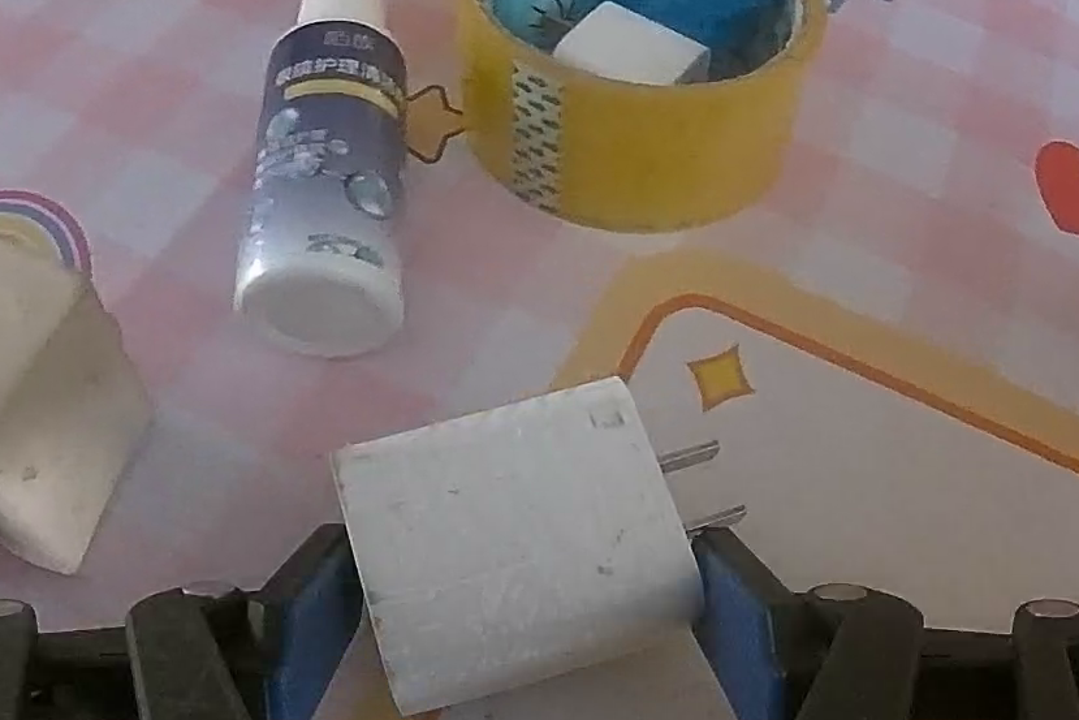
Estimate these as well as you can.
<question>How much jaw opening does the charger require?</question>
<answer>1.7 inches</answer>
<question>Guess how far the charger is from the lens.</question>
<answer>5.1 inches</answer>
